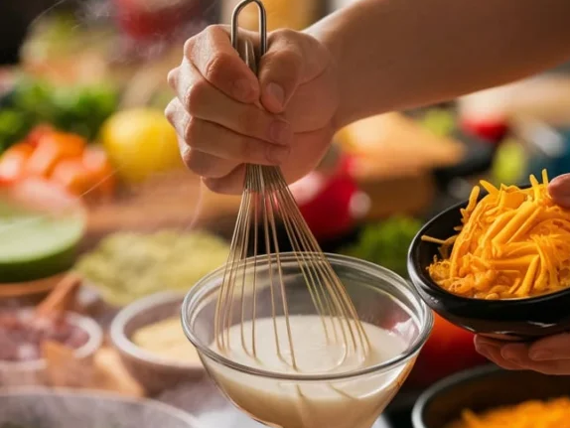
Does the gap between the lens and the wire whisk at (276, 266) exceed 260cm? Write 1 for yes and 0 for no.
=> 0
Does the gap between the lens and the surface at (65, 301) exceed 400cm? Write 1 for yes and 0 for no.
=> 0
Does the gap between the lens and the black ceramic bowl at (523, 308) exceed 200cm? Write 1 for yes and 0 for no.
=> 0
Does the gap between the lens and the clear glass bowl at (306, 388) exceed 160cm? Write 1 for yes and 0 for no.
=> 0
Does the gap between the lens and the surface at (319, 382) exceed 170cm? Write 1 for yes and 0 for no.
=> 0
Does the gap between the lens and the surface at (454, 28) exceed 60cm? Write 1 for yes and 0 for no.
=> 1
